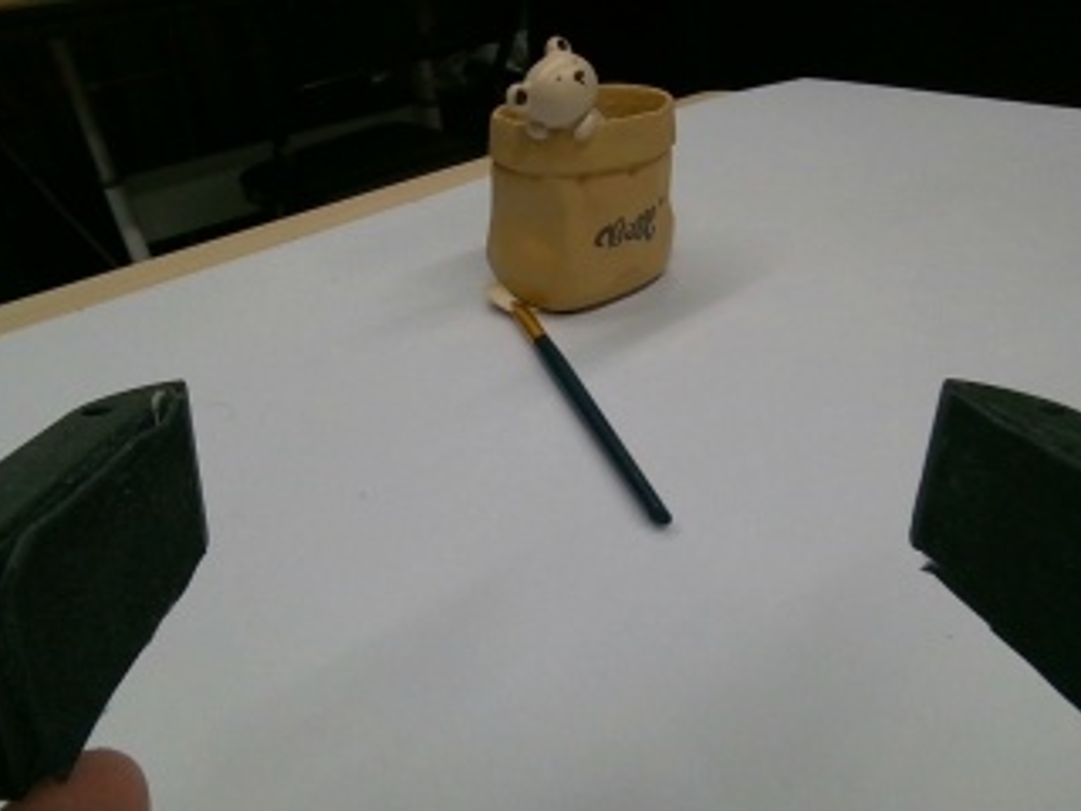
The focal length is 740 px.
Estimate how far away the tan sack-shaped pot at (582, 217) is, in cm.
31.1
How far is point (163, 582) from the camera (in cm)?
7.7
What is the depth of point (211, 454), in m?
0.257
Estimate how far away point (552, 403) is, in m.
0.263
